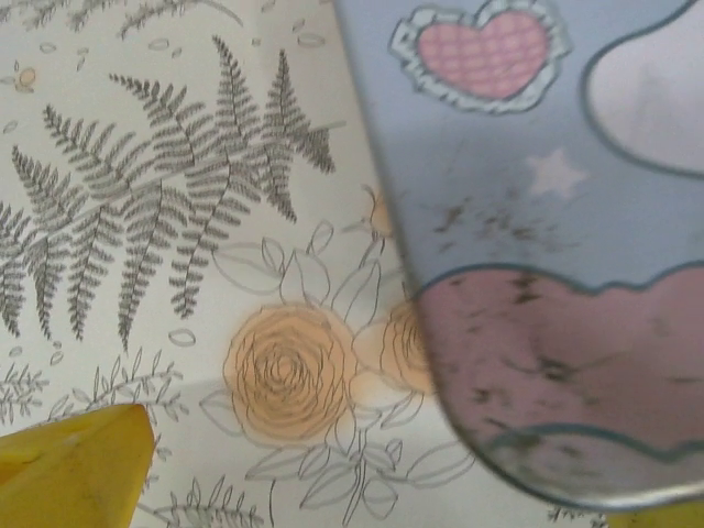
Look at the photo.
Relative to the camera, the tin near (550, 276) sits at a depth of 10.7 cm.
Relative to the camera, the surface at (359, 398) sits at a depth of 11.7 cm.
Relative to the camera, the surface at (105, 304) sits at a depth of 14.1 cm.
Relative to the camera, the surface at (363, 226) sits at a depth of 12.7 cm.
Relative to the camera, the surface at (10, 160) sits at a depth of 16.3 cm.
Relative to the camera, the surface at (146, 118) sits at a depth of 15.3 cm.
